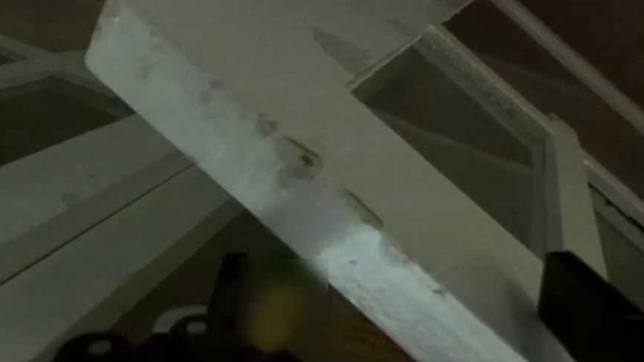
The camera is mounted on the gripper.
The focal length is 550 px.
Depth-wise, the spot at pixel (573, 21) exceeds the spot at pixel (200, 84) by 82.6 centimetres.
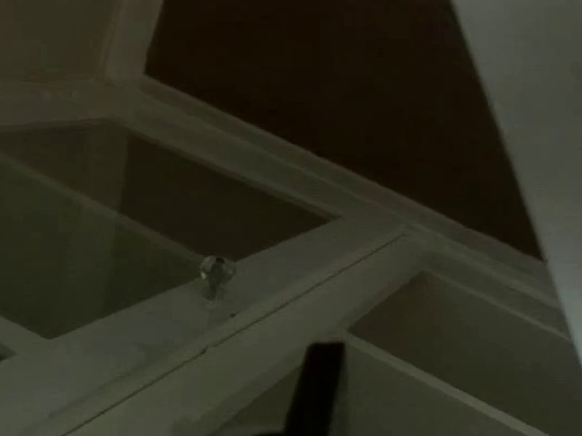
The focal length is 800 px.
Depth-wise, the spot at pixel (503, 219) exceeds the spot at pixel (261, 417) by 47.5 centimetres.
